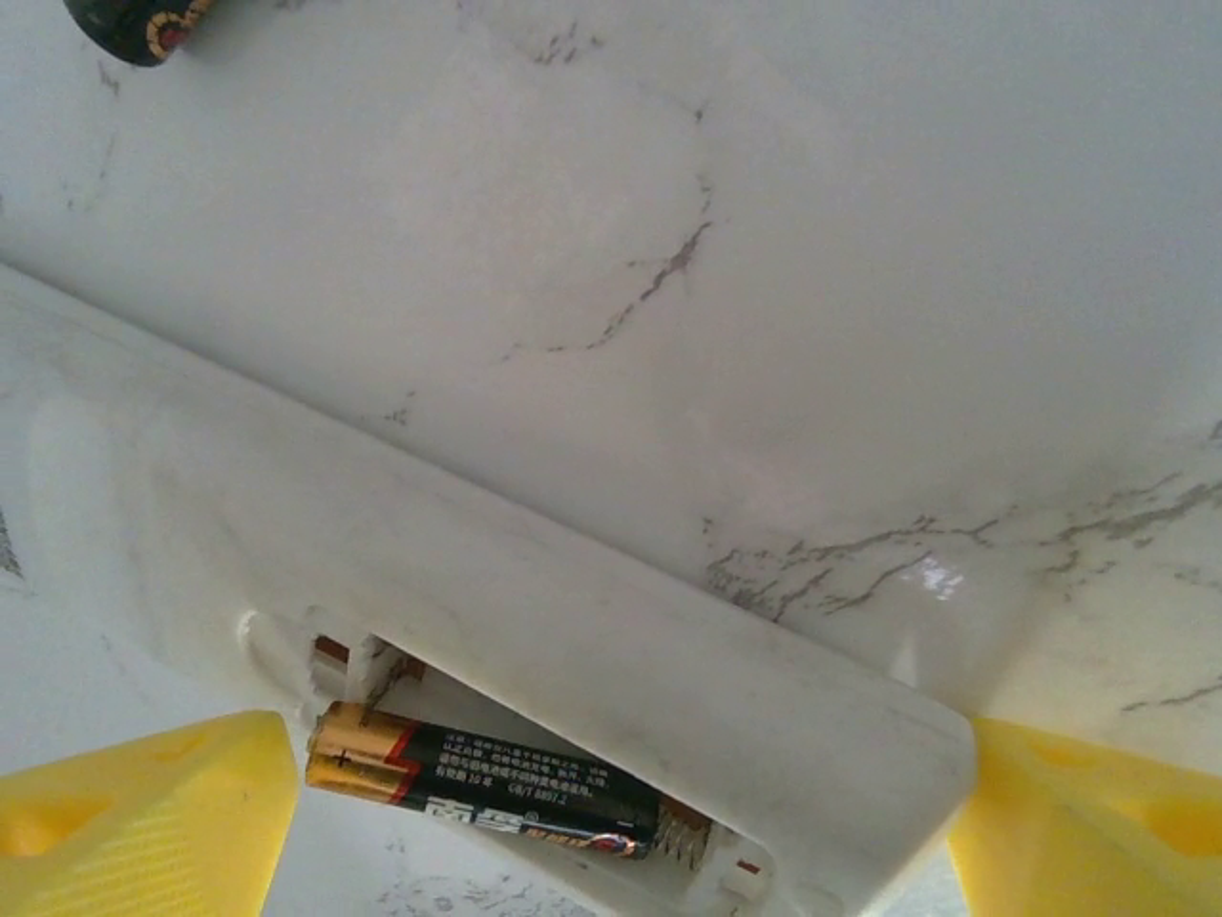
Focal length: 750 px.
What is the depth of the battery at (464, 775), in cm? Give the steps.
Physical size ≈ 4.2 cm
Edges: (310, 739), (657, 822)
Size in pixels = sqrt((657 - 310)^2 + (822 - 739)^2) = 357 px
Depth = focal length * physical size / size in pixels = 750 * 4.2 / 357 = 8.8 cm
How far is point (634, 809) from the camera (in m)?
0.089
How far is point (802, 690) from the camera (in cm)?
8.0
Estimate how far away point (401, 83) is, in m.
0.076
